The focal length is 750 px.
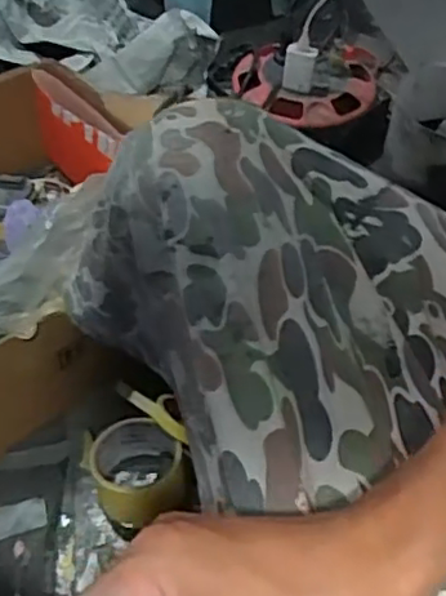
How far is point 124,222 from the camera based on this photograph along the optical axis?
46.8 cm

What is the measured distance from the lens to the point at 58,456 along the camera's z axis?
2.588 ft

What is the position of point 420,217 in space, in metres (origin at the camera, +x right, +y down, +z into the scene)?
(0.112, -0.046, 0.426)

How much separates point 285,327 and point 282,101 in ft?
2.366

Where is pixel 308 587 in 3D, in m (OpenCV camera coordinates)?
(0.029, 0.098, 0.265)

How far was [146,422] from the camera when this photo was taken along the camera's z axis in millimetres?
756

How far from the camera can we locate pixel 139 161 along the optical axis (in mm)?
422

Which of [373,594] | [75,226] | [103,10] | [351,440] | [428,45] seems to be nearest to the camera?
[373,594]

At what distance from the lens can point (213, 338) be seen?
1.239 feet

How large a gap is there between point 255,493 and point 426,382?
97 millimetres

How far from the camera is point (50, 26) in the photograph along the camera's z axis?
1.168 m

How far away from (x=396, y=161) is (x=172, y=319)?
593 millimetres

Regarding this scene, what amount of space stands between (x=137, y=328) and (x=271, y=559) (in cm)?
27.6

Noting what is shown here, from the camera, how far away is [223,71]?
115.9cm

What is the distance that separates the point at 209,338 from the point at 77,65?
87.6cm

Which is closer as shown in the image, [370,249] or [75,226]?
[370,249]

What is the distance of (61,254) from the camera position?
728 mm

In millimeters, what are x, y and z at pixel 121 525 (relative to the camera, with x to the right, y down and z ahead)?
(-96, 213, 722)

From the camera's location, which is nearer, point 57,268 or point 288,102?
point 57,268

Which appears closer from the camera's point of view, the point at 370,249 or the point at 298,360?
the point at 298,360

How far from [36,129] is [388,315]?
0.706 m

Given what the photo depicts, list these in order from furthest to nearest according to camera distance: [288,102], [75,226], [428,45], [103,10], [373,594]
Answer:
[428,45]
[103,10]
[288,102]
[75,226]
[373,594]

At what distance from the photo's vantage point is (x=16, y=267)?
0.691 metres
